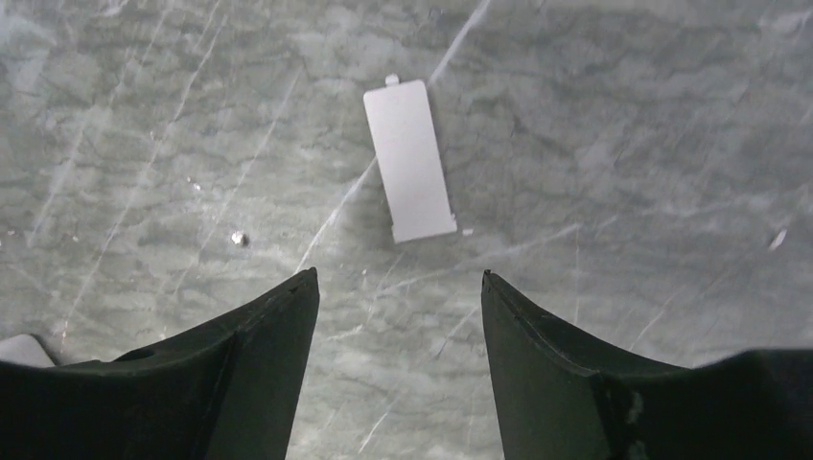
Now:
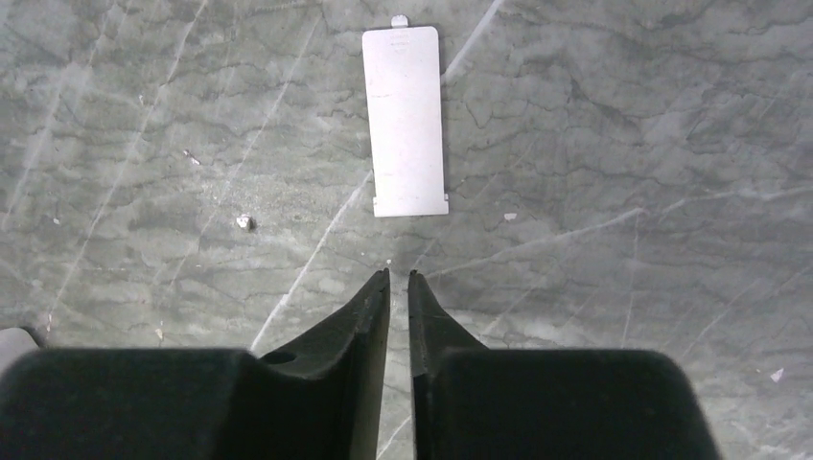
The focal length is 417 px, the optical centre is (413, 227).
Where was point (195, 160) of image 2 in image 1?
[196, 186]
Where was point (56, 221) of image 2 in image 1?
[75, 239]
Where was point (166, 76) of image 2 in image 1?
[173, 115]
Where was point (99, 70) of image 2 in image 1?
[117, 111]
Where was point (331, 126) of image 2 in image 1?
[312, 156]
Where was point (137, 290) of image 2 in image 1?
[144, 299]
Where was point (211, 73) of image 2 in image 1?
[211, 113]
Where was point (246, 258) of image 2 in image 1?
[240, 269]
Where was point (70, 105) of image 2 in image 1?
[91, 140]
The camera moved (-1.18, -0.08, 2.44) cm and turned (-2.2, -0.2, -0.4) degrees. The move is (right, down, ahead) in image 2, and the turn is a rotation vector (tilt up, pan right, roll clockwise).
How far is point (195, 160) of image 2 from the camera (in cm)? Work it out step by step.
Match in image 1: (196, 186)
Lens distortion: small
With the camera's turn undone = (196, 186) rotated by (2.2, 0.2, 0.4) degrees = (197, 168)
Disparity in y = 168 - 160 = 8 px, too small to triangulate
Estimated depth ≈ 14.9 cm
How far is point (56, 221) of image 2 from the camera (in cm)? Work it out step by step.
Match in image 1: (75, 239)
Lens distortion: small
With the camera's turn undone = (75, 239) rotated by (2.2, 0.2, 0.4) degrees = (77, 221)
Disparity in x = 77 - 56 = 21 px
Pixels from centre = 77 - 413 = -336 px
Depth = (focal length * move right - pixels from centre * move ahead) / disparity = (417 * (-1.18) - (-336) * 2.44) / 21 = (-492.06 - (-819.84)) / 21 = 327.78 / 21 = 15.6 cm
